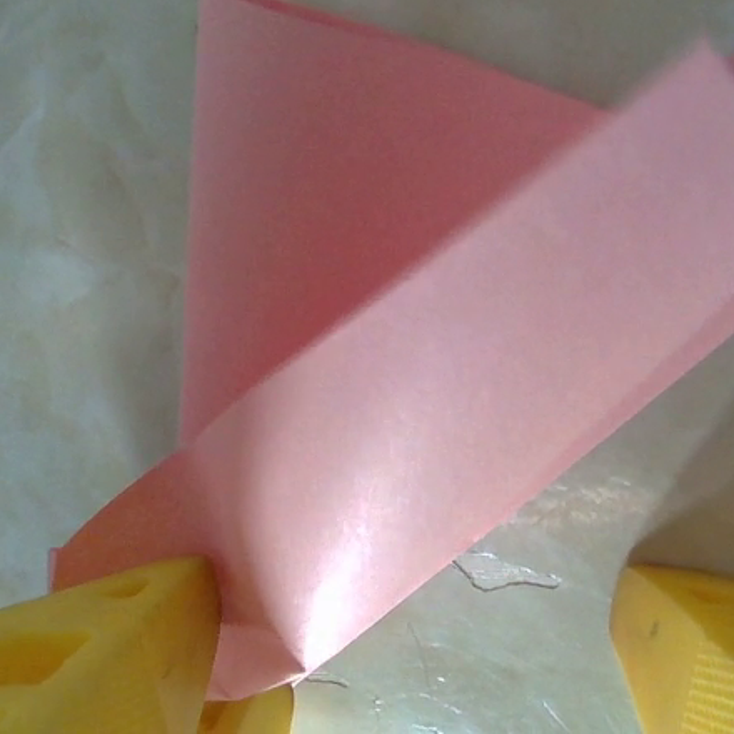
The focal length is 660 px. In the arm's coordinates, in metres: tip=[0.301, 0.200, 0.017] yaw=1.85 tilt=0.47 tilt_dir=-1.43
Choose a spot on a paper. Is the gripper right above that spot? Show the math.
Paper: at (459, 266)
Where the gripper would land: (428, 588)
Error right in the picture ≈ 0.003 m
Error up in the picture ≈ 0.047 m
Picture right, in the arm's axes = (cos(yaw), sin(yaw)) = (cos(1.85), sin(1.85)) = (-0.276, 0.961)
Picture up, in the arm's axes = (-sin(yaw), cos(yaw)) = (-0.961, -0.276)
Move = error right × picture right + error up × picture up = 0.003 × (-0.276, 0.961) + 0.047 × (-0.961, -0.276) = (-0.046, -0.010) m
Goal = tip + move = (0.301, 0.200) + (-0.046, -0.010) = (0.255, 0.190) m
Length of the move = √((-0.046)² + (-0.010)²) = 0.047 m
Lined up (within 0.02 m)? 0.047 ≥ 0.02, so no
